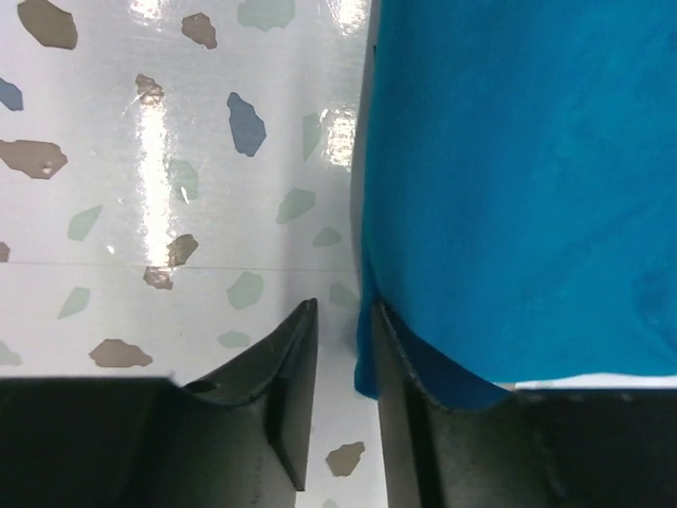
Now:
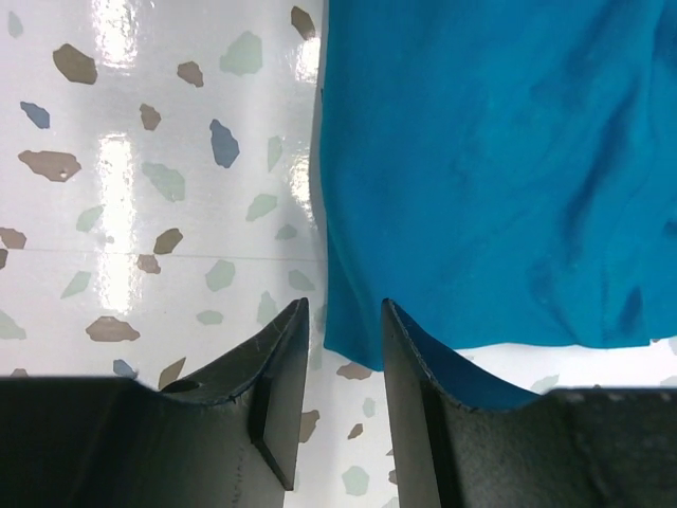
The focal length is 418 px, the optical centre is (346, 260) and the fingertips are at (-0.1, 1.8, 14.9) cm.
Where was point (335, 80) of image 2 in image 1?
[393, 38]
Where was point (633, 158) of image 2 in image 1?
out of view
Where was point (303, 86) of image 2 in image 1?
[349, 43]
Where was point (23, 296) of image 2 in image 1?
[14, 317]
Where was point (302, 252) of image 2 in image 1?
[346, 261]
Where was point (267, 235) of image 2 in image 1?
[302, 241]
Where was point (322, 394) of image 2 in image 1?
[367, 426]
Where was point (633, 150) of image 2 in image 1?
out of view
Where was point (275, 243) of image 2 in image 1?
[313, 251]
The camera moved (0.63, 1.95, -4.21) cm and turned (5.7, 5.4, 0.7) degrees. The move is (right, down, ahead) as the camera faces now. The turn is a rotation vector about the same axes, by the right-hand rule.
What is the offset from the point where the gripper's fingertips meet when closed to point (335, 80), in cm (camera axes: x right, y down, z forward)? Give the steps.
In image 1: (393, 38)
Lens distortion: small
With the camera's turn undone = (393, 38) rotated by (-5.7, -5.4, -0.7) degrees = (350, 90)
Shift in x = 350 − 335 = 15 px
Pixels from centre = 350 − 346 = 4 px
Depth = (focal length × move right − pixels from centre × move ahead) ÷ shift = (418 × 0.63 − 4 × (-4.21)) ÷ 15 = (263.34 − (-16.84)) ÷ 15 = 280.18 ÷ 15 = 18.7 cm
Right of the camera = (x − centre x) × depth ÷ focal length = (335 − 346) × 18.7 ÷ 418 = -0.5 cm
Down from the camera = (y − centre y) × depth ÷ focal length = (80 − 260) × 18.7 ÷ 418 = -8.1 cm
Offset = (right, down, depth) − fingertips = (-0.5, -8.1, 18.7) − (-0.1, 1.8, 14.9) = (-0.4, -9.9, 3.8) cm
Would the fingertips close on that exact spot? no
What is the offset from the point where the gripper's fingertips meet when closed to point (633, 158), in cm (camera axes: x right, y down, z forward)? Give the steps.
In image 1: out of view, so can't triangulate
Depth ≈ 20.2 cm
Right of the camera ≈ 14.1 cm
Down from the camera ≈ -5.0 cm
Offset = (right, down, depth) − fingertips = (14.1, -5.0, 20.2) − (-0.1, 1.8, 14.9) = (14.2, -6.8, 5.3) cm
Would the fingertips close on that exact spot? no
